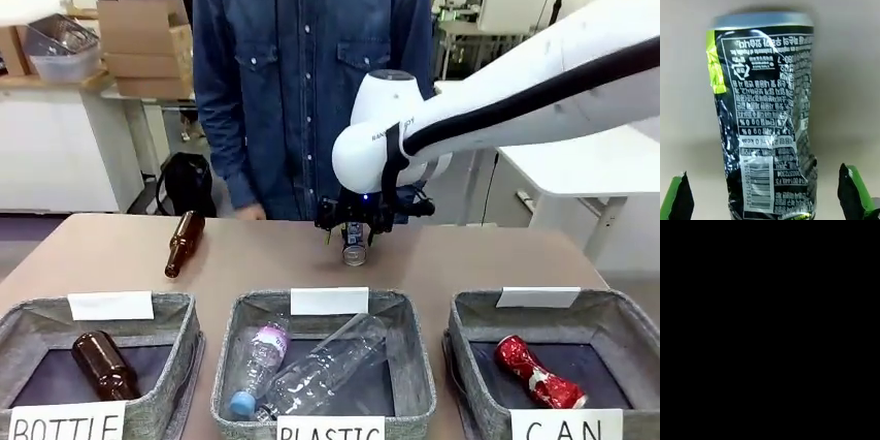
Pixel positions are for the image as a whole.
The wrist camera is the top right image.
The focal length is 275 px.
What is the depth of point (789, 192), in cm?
12.9
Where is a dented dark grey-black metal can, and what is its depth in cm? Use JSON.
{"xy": [763, 125], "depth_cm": 12.1}
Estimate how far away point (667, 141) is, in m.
0.177
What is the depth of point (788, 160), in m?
0.125
